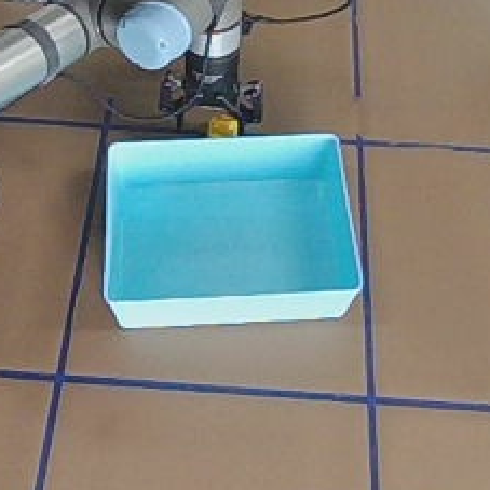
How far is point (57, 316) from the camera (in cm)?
107.3
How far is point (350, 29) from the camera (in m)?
1.381
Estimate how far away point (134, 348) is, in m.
1.045
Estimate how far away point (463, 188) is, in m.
1.190
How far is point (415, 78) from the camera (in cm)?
131.1
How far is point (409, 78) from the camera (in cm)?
131.3
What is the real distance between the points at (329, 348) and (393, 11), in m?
0.640
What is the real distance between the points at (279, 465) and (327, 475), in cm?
5.8
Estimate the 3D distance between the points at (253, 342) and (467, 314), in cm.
29.2
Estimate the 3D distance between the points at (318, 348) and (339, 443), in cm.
12.2
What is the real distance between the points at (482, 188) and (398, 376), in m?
0.332
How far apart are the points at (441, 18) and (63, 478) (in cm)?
95.7
